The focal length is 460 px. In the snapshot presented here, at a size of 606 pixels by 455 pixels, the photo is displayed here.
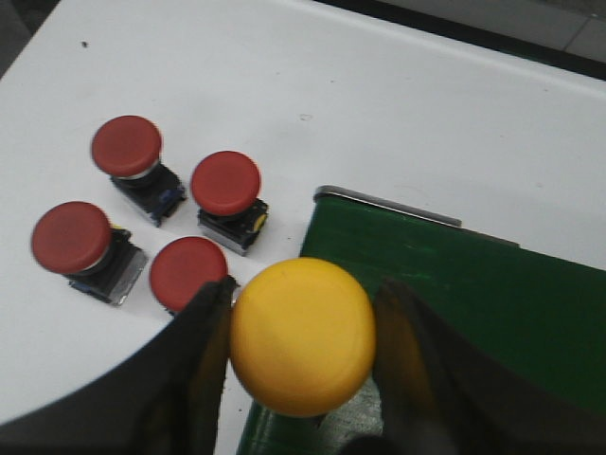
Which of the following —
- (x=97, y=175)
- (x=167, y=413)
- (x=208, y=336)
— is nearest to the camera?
(x=167, y=413)

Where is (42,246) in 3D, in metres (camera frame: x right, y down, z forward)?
(-0.130, 0.020, 0.233)

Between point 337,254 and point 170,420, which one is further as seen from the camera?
point 337,254

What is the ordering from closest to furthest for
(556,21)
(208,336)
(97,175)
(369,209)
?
(208,336) → (369,209) → (97,175) → (556,21)

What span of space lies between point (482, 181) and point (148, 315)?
252mm

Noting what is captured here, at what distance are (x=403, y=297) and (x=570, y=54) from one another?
0.379m

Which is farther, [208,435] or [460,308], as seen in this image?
[460,308]

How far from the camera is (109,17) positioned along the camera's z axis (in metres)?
0.393

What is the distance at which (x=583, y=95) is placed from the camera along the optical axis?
15.14 inches

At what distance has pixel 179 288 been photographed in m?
0.227

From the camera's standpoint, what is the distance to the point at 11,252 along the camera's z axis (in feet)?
1.009

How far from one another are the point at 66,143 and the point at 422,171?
263 mm

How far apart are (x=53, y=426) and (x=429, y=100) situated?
359 millimetres

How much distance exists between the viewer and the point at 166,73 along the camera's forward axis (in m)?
0.372

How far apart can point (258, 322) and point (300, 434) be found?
4.68 inches

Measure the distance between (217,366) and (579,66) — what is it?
16.44 inches

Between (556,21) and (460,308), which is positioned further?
(556,21)

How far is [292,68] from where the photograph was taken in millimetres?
380

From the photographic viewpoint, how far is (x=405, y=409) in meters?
0.096

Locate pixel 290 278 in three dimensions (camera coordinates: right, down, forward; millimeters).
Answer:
(-4, 19, 122)

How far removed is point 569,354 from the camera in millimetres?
228

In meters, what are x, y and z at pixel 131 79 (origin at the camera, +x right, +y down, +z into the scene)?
(-0.136, -0.100, 0.368)

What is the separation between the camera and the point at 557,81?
15.32 inches
